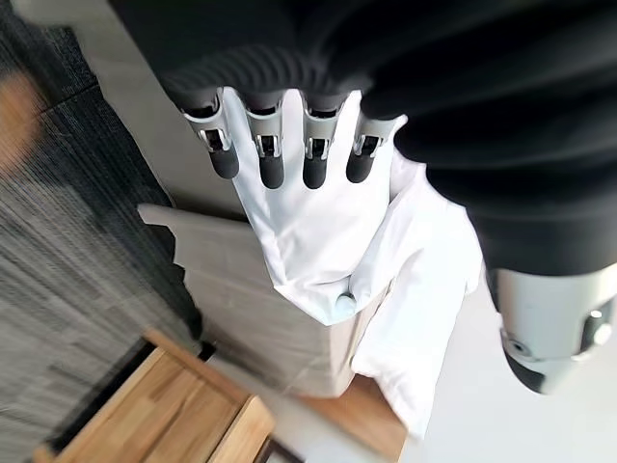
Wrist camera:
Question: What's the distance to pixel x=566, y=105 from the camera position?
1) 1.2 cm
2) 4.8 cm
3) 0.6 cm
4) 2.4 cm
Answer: 2

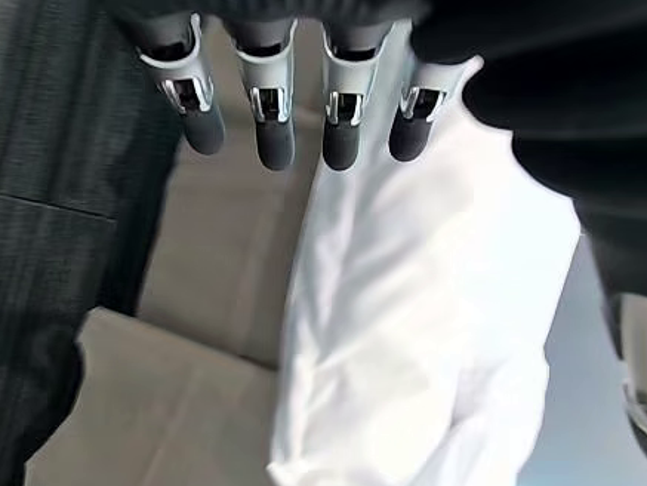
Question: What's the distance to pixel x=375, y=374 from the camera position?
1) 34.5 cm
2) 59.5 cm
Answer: 1

